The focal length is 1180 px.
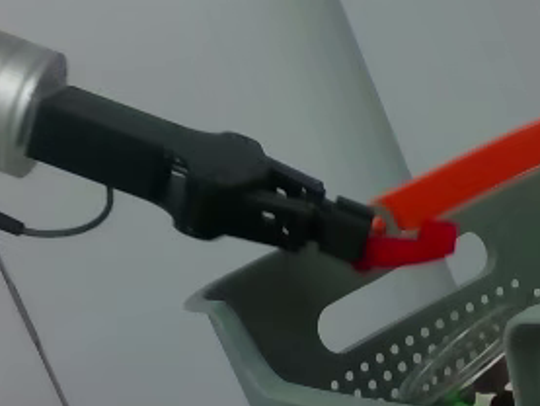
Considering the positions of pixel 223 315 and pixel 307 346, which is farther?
pixel 307 346

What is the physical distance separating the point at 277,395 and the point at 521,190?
23.5 cm

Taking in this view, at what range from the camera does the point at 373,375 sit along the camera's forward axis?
2.010 ft

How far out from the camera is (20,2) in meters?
0.870

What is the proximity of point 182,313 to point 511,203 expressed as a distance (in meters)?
0.344

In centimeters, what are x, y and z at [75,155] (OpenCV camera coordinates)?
(-8.6, -2.1, 52.5)

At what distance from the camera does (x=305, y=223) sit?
53.7cm

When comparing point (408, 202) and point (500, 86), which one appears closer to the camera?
point (408, 202)

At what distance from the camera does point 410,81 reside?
2.881ft

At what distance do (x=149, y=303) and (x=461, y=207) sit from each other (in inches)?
13.14

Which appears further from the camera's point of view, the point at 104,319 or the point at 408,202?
the point at 104,319

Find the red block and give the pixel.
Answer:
[406,246]

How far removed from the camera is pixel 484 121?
802 mm

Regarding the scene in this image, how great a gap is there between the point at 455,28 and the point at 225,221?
323mm

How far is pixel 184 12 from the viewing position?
92.3 centimetres

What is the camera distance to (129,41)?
904mm

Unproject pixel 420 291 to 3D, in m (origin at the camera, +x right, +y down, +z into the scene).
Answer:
(0.126, 0.074, 0.982)

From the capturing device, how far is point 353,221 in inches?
21.49
